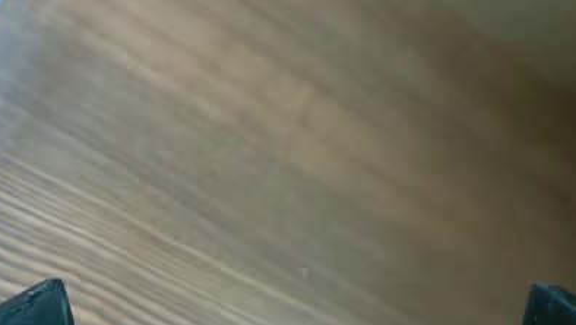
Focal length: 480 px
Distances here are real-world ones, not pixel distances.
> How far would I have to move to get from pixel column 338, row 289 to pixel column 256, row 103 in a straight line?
Estimated: 191 millimetres.
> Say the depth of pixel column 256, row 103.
Pixel column 256, row 103 sits about 468 millimetres away.
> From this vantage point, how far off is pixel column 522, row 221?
575 millimetres or so.
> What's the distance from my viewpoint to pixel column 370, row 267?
Around 450 millimetres.
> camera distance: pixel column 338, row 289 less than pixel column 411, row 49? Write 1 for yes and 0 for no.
1
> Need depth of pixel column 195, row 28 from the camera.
It's roughly 472 millimetres from the lens.
